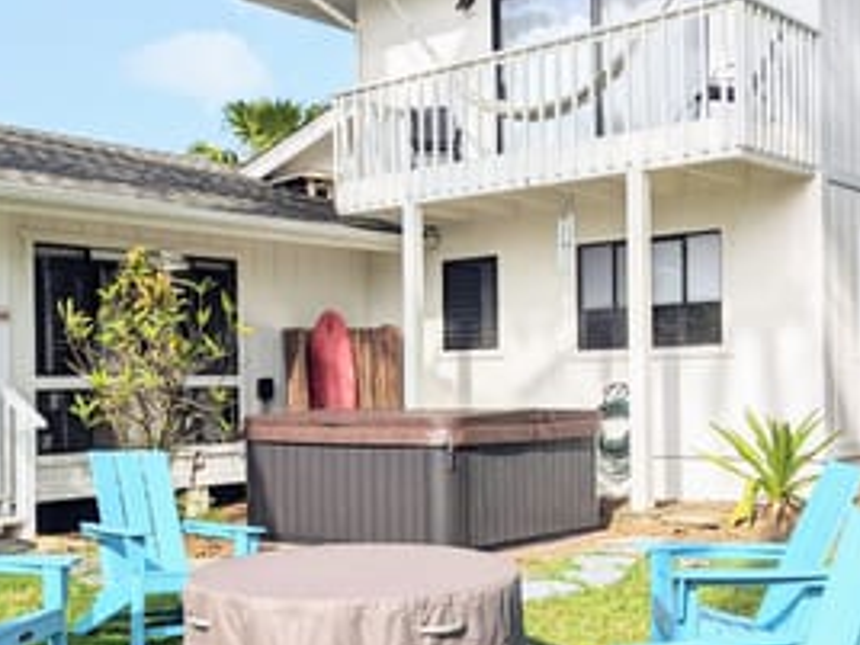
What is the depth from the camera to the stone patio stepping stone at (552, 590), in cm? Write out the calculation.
Opposite edges: (522, 591), (582, 587)
True span across the line of sight ≈ 36.3 cm
Span in the image = √((582 − 522)² + (591 − 587)²) = 60 px
Focal length ≈ 1150 px
Distance from the camera = focal length × true span / span in the image = 1150 × 36.3 / 60 = 695.8 cm
